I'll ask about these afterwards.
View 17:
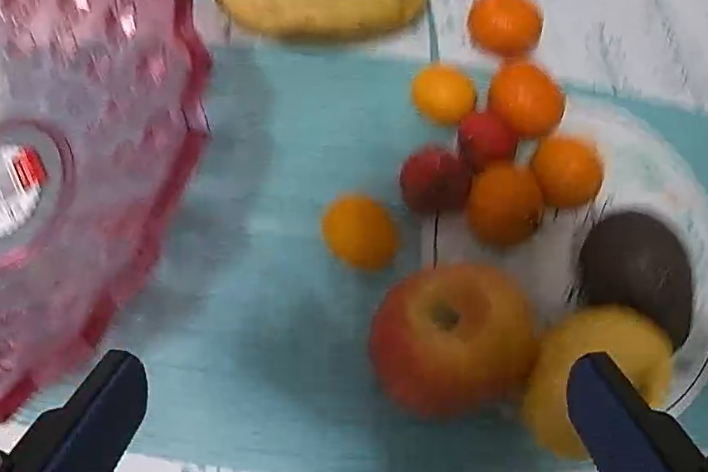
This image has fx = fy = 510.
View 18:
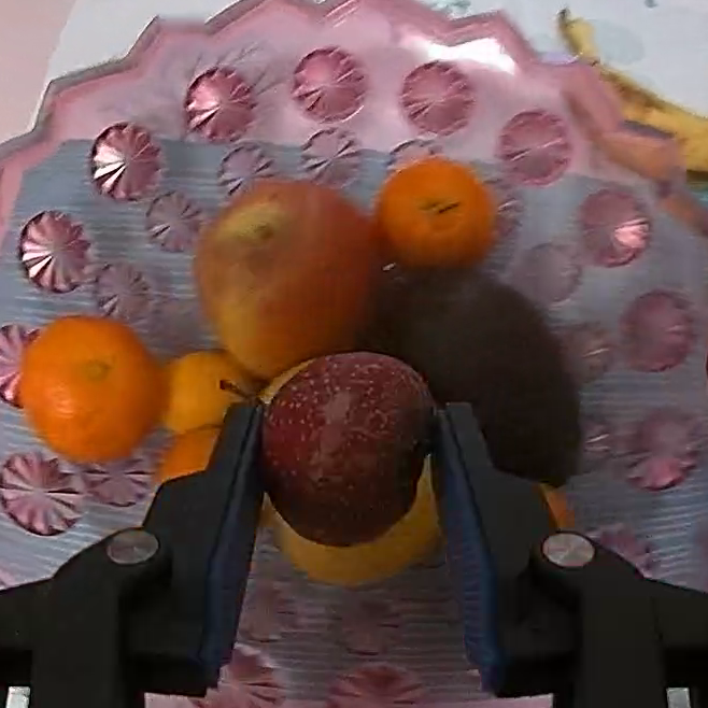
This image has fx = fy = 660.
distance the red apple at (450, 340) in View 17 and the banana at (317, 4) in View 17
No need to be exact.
Best guess: 195 mm.
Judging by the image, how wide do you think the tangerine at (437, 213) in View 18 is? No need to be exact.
Maybe 44 mm.
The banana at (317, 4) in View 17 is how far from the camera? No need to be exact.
That's 272 mm.
